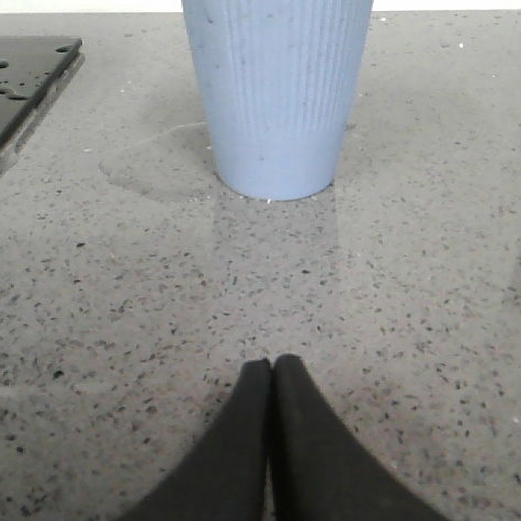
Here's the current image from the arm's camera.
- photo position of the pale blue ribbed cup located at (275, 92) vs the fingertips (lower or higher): higher
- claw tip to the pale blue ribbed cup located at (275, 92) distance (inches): 4.9
